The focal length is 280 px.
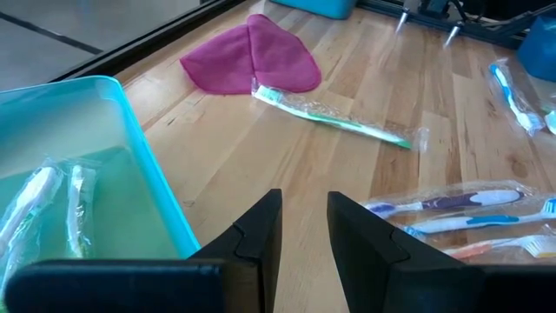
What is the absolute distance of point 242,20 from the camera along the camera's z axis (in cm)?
49.7

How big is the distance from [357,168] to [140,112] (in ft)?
0.767

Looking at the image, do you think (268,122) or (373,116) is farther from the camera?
(373,116)

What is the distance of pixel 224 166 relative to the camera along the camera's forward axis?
0.856 feet

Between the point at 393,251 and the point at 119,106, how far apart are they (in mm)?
235

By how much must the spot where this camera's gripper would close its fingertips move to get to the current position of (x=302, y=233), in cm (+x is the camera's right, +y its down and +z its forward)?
(0.8, 4.0, 11.4)

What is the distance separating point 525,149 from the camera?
34.0cm

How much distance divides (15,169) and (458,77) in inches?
22.41

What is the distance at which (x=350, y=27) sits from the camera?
54.2 cm

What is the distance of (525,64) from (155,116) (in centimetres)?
64.0

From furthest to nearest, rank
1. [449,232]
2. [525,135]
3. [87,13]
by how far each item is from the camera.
[87,13] → [525,135] → [449,232]

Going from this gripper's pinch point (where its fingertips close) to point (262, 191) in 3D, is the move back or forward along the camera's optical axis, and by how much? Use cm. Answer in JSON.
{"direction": "forward", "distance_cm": 13.7}

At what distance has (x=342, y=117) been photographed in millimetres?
336

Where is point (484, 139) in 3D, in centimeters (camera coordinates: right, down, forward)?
(25.2, -2.4, 34.3)

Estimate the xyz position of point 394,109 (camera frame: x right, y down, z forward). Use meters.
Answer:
(0.150, -0.065, 0.365)

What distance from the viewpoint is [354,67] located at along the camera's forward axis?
0.430m

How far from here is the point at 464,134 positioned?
1.134ft

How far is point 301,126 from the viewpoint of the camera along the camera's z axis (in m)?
0.315

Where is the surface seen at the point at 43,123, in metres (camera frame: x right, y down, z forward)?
(-0.184, -0.028, 0.217)

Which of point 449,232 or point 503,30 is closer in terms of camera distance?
point 449,232

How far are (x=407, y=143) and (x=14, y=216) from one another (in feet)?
1.126

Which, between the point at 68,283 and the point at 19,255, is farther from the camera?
the point at 19,255

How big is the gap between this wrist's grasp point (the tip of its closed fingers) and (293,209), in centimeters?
13.1

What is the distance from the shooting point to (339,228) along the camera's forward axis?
9.0 centimetres

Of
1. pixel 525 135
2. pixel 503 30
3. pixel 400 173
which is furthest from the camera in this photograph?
pixel 503 30

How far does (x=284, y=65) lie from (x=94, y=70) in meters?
0.234

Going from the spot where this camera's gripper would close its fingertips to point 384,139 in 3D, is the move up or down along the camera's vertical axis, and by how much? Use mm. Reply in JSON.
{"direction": "up", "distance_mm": 41}
